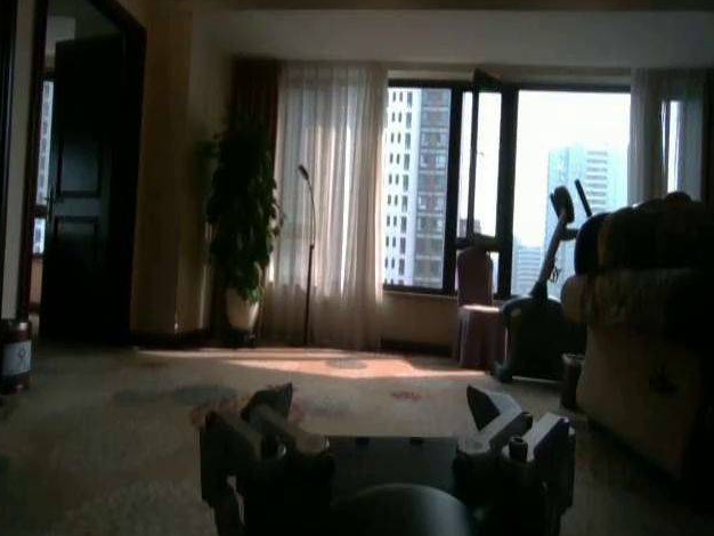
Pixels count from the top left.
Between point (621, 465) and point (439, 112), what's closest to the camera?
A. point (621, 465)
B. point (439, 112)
A
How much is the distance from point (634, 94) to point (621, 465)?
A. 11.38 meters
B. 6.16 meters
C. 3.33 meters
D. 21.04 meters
C
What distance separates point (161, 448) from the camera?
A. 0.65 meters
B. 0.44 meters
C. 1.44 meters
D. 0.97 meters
C
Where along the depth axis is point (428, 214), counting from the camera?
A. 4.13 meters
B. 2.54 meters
A
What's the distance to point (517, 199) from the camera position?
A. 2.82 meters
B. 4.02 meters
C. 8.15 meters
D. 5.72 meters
B
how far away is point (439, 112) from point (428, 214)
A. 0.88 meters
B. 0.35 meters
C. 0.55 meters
A
